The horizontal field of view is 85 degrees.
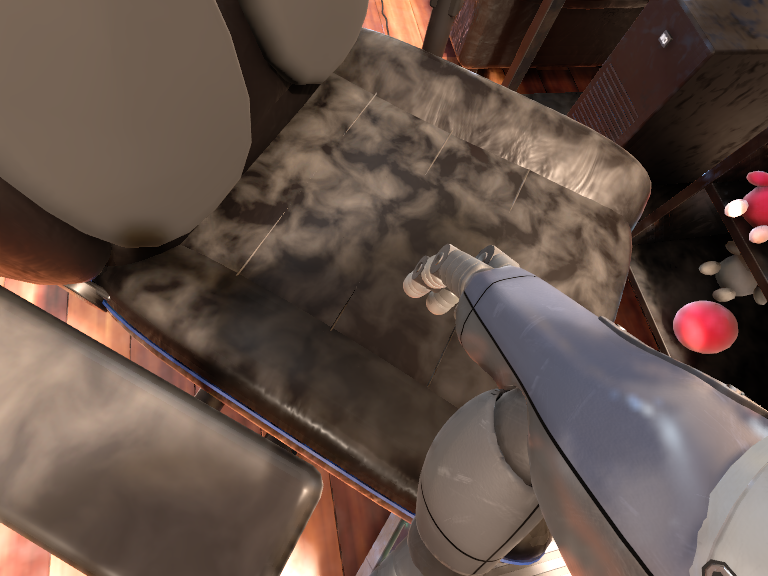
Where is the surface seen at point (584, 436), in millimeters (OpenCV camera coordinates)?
(35, 26, 74)

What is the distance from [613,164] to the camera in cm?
58.5

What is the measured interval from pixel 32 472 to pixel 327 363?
0.25m

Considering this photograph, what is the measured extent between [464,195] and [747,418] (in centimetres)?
50.1

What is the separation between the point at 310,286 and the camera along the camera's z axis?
46.8cm

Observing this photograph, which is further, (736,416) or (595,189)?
(595,189)

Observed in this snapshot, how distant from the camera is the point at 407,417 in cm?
41.2

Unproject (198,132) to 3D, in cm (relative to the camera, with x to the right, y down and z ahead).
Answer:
(-15.8, -13.2, 35.7)

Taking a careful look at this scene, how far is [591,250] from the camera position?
0.55m

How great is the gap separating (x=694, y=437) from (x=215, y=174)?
0.41 meters

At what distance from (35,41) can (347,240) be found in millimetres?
313

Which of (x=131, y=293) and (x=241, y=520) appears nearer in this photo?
(x=241, y=520)

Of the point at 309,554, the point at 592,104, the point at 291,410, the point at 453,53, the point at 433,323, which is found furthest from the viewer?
the point at 453,53

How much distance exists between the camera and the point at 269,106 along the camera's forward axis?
0.49 meters

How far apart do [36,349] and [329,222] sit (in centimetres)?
32.2

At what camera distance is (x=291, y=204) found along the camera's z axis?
50.3 cm

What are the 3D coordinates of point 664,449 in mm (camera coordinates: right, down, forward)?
(43, 25, 65)

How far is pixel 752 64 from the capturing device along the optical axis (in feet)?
2.44

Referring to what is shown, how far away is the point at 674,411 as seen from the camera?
0.07 meters

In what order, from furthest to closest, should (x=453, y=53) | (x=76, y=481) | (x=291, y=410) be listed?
(x=453, y=53) → (x=291, y=410) → (x=76, y=481)

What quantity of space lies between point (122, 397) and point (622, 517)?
235 mm

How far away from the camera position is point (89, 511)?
20.0cm

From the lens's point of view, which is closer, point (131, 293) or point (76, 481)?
point (76, 481)
